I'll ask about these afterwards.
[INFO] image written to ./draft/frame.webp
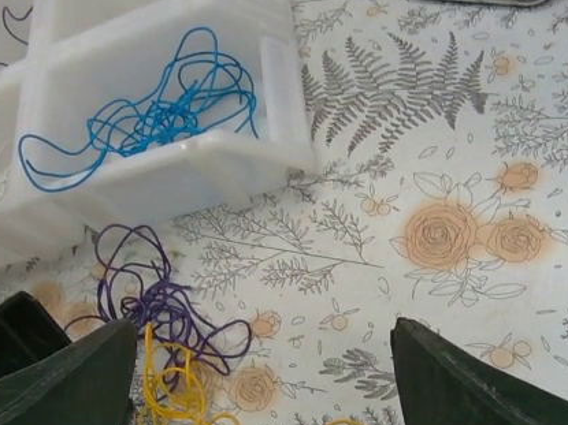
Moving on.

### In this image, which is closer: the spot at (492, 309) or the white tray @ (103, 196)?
The spot at (492, 309)

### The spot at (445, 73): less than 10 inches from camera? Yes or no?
No

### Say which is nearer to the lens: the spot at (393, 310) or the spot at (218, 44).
The spot at (393, 310)

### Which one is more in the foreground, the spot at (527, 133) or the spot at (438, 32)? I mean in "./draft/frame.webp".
The spot at (527, 133)

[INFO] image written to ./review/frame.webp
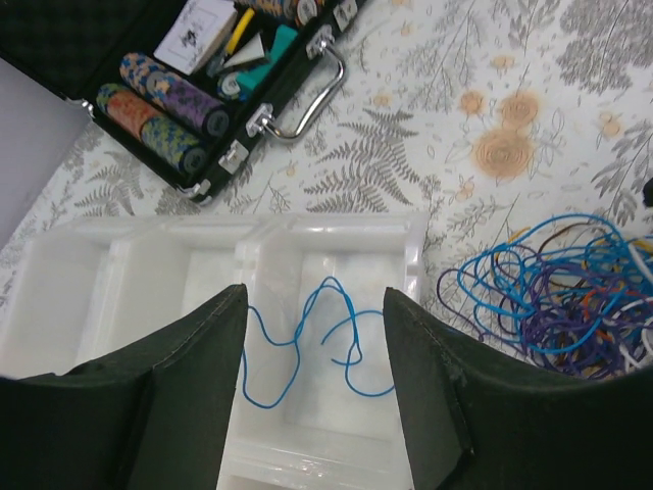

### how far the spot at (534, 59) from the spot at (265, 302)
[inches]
11.9 inches

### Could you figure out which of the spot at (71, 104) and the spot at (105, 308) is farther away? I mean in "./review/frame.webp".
The spot at (71, 104)

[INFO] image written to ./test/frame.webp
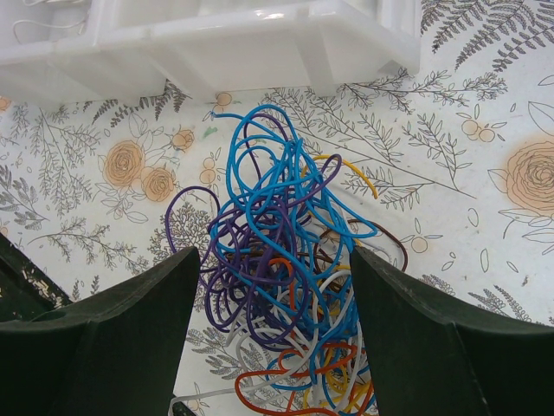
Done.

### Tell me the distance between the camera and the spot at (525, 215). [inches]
7.3 inches

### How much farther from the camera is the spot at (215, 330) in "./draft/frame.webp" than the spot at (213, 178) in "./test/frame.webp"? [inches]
3.4 inches

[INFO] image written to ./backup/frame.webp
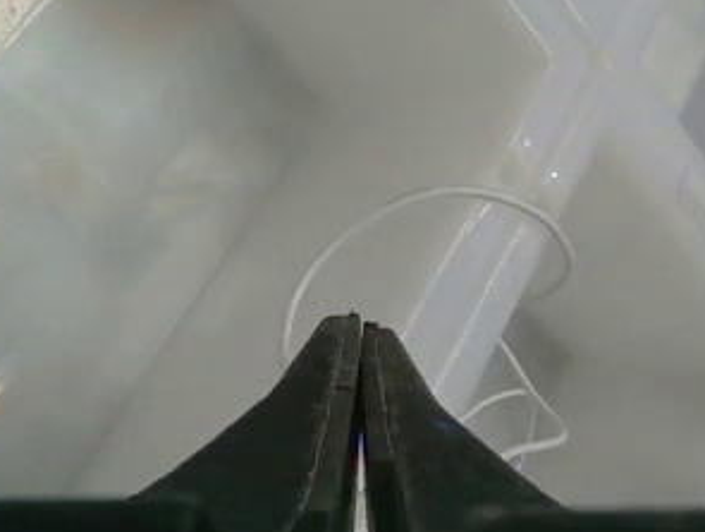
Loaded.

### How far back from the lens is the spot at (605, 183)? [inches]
8.5 inches

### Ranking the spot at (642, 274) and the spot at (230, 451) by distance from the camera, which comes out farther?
The spot at (642, 274)

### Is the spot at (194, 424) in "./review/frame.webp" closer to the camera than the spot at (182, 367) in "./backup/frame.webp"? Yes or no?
Yes

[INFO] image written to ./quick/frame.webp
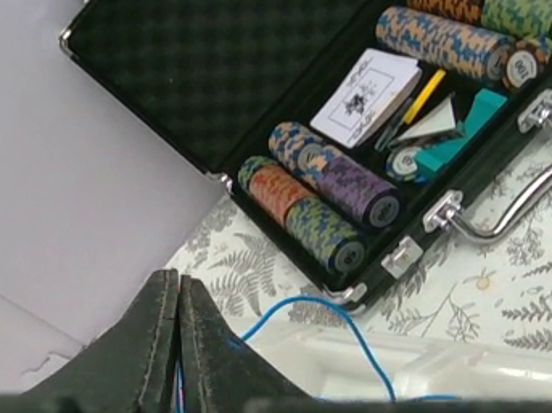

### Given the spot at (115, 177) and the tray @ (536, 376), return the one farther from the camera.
The spot at (115, 177)

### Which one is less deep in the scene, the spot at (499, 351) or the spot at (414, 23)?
The spot at (499, 351)

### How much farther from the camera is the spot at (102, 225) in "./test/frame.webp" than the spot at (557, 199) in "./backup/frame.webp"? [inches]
3.2 inches

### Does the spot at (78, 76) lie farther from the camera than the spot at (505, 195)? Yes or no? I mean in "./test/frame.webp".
Yes

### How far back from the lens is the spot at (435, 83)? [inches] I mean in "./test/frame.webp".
8.4 inches

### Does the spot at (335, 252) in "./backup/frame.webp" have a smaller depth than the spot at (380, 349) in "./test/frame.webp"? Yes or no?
No

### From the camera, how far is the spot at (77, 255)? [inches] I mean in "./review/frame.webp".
16.1 inches

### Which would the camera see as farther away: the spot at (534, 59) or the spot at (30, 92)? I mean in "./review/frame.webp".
The spot at (30, 92)

